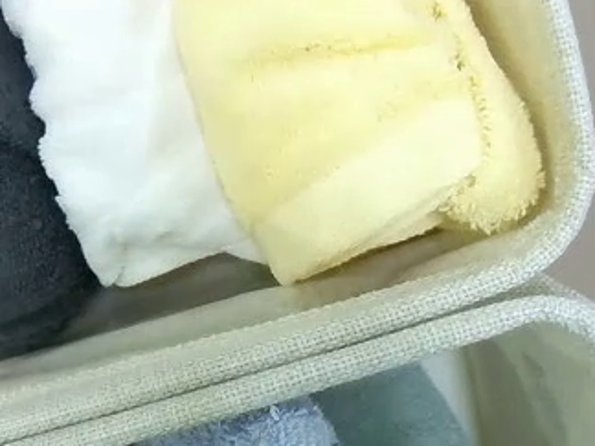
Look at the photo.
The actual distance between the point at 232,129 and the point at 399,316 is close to 6.5 cm.
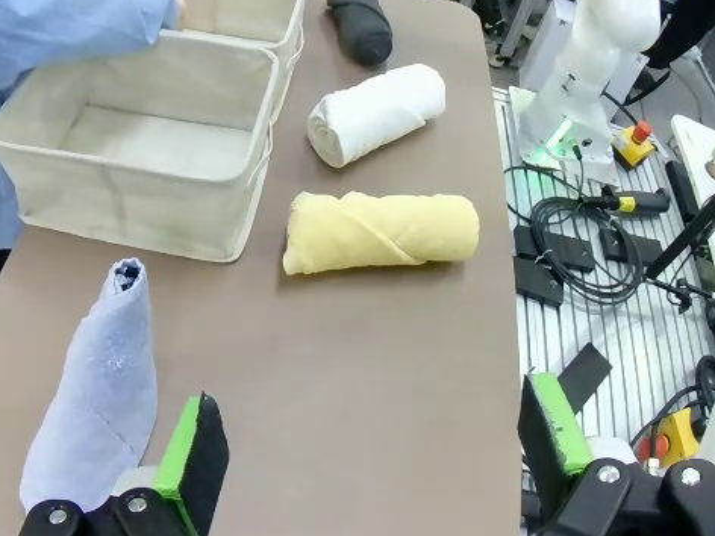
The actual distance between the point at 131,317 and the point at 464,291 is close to 39.0 cm.
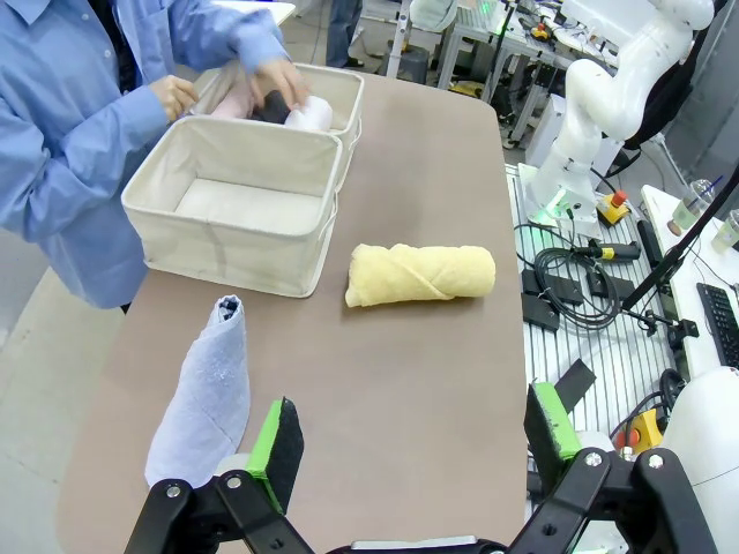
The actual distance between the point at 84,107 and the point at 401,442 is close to 65.4 cm.
